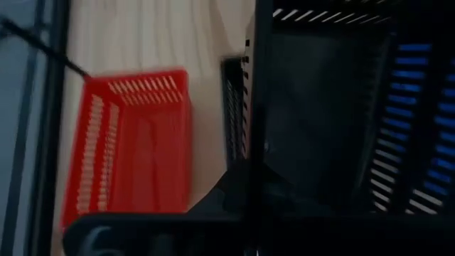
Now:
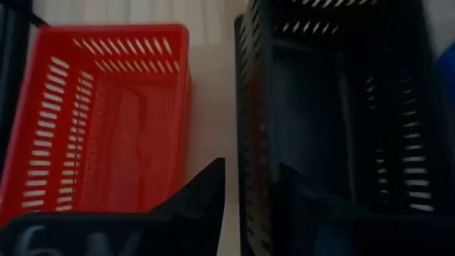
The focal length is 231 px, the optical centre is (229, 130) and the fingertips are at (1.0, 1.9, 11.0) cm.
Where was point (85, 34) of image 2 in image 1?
[116, 80]
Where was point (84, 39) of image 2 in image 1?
[115, 83]
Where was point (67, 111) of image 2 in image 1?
[102, 137]
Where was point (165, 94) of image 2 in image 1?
[171, 117]
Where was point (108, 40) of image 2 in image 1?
[131, 82]
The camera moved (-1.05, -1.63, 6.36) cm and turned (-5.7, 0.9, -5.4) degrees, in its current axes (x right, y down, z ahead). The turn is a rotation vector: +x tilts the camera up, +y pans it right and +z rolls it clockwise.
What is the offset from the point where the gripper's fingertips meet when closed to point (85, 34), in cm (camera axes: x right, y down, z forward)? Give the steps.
Match in image 1: (116, 80)
Lens distortion: small
With the camera's turn undone = (116, 80) rotated by (5.7, -0.9, 5.4) degrees = (115, 44)
Disparity in x = 115 - 85 = 30 px
Pixels from centre = 115 - 229 = -114 px
Depth = (focal length * move right - pixels from centre * move ahead) / disparity = (231 * (-1.05) - (-114) * 6.36) / 30 = (-242.55 - (-725.04)) / 30 = 482.49 / 30 = 16.1 cm
Right of the camera = (x - centre x) * depth / focal length = (85 - 229) * 16.1 / 231 = -10.0 cm
Down from the camera = (y - centre y) * depth / focal length = (34 - 130) * 16.1 / 231 = -6.7 cm
From the fingertips = (right, down, depth) - fingertips = (-10.0, -6.7, 16.1) - (1.0, 1.9, 11.0) = (-11.0, -8.6, 5.1) cm
Between the fingers? no
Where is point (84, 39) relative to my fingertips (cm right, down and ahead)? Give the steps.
Match in image 1: (115, 83)
Lens distortion: small
With the camera's turn undone = (115, 83) rotated by (5.7, -0.9, 5.4) degrees = (113, 47)
Disparity in x = 113 - 84 = 29 px
Pixels from centre = 113 - 229 = -116 px
Depth = (focal length * move right - pixels from centre * move ahead) / disparity = (231 * (-1.05) - (-116) * 6.36) / 29 = (-242.55 - (-737.76)) / 29 = 495.21 / 29 = 17.1 cm
Right of the camera ≈ -10.9 cm
Down from the camera ≈ -6.8 cm
From the fingertips = (right, down, depth) - fingertips = (-10.9, -6.8, 17.1) - (1.0, 1.9, 11.0) = (-11.9, -8.7, 6.1) cm
Between the fingers? no
